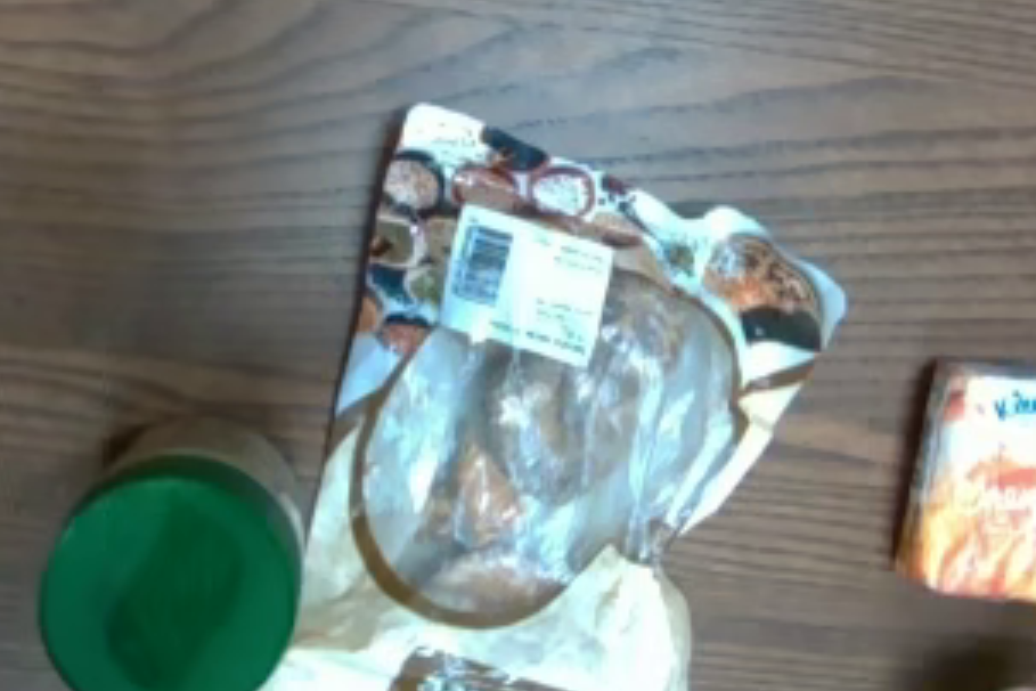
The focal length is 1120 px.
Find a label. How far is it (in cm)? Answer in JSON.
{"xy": [524, 271], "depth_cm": 34.0}
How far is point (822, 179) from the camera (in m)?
0.382
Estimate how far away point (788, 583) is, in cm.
38.6
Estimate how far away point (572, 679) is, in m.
0.346
